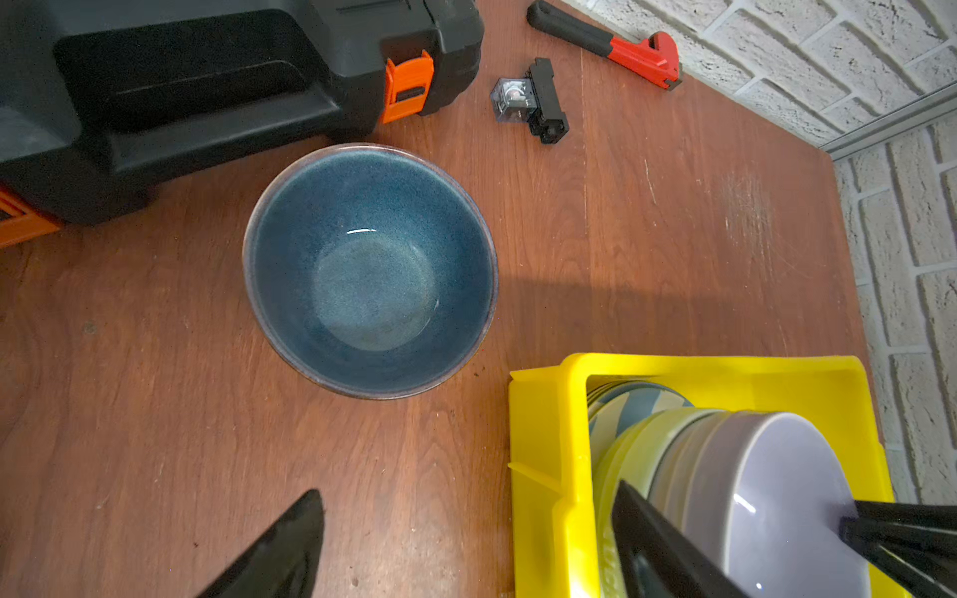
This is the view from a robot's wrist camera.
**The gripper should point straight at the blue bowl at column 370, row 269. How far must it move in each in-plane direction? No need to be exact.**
0.07 metres to the left / 0.00 metres up

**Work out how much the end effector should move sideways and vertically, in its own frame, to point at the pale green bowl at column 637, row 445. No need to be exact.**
0.10 metres to the right / 0.07 metres down

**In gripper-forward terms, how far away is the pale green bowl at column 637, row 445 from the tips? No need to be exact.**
~0.09 metres

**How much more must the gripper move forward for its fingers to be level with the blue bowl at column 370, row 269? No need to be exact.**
~0.18 metres

